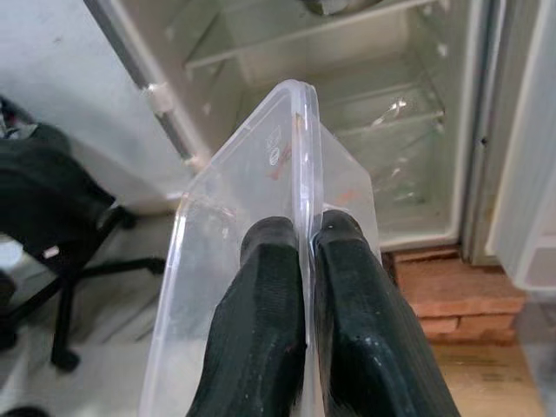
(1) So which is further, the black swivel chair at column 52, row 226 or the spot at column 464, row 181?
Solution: The farther one is the black swivel chair at column 52, row 226.
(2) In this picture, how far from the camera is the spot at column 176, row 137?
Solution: About 51.6 centimetres.
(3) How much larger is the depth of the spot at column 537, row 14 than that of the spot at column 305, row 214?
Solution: That's about 22.8 centimetres.
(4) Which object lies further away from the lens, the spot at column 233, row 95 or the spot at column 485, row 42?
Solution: The spot at column 233, row 95 is further.
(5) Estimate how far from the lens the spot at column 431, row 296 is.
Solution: Close to 64.9 centimetres.
